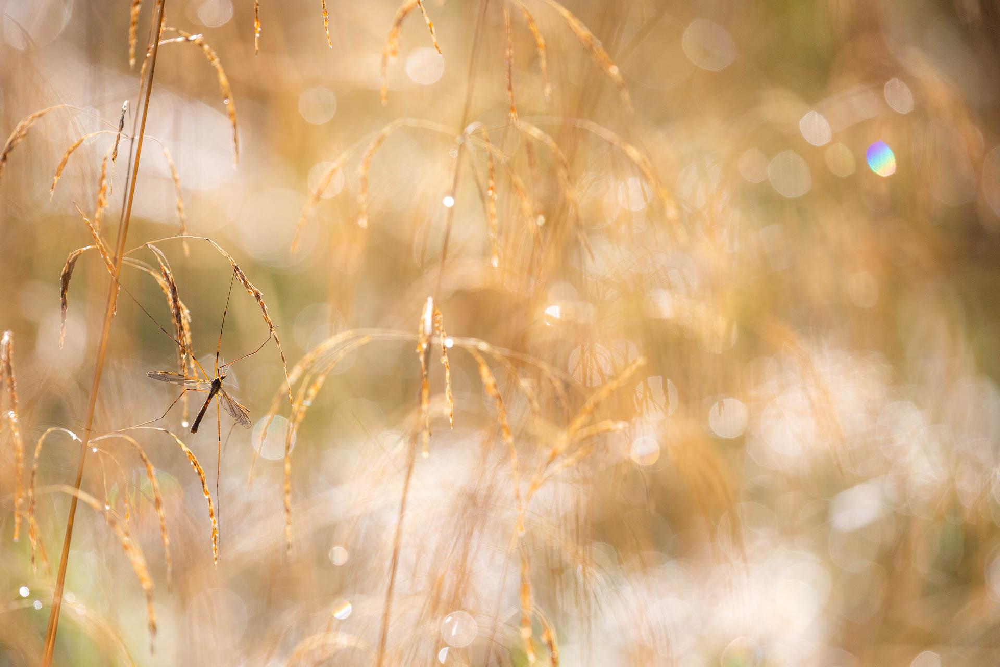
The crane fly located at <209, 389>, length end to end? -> From one end to the other, the crane fly located at <209, 389> is roughly 53 mm.
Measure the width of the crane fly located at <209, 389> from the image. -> In reality, the crane fly located at <209, 389> is 34 mm wide.
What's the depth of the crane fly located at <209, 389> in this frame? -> The depth of the crane fly located at <209, 389> is 203 mm.
